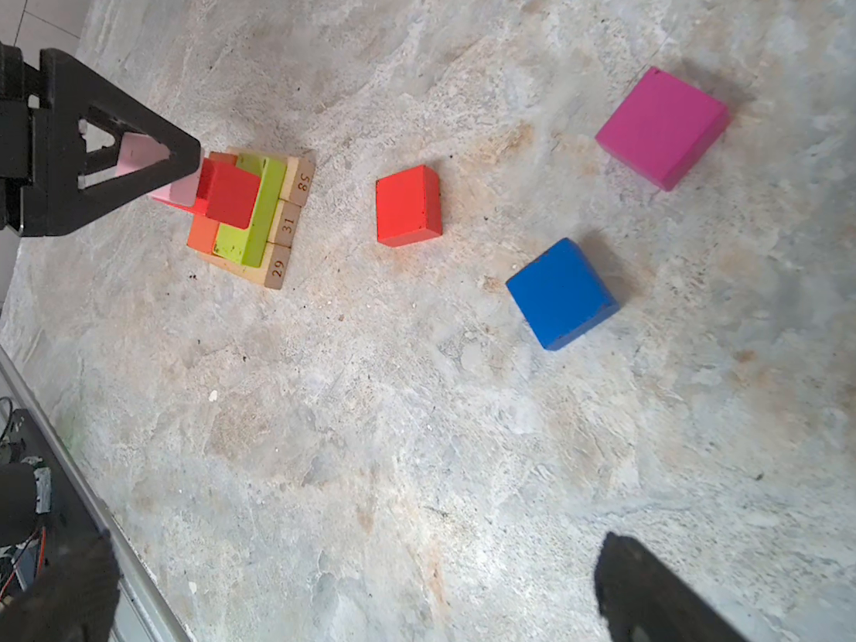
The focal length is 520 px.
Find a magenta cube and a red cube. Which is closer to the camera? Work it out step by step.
Magenta cube: pixel (666, 125), depth: about 18.3 cm
Red cube: pixel (407, 192), depth: about 25.0 cm
Compare the depths: 18.3 < 25.0
Closer: magenta cube
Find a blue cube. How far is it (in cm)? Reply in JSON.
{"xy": [557, 289], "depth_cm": 19.8}
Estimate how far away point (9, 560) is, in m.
0.46
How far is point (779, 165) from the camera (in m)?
0.17
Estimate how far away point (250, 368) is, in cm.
32.3
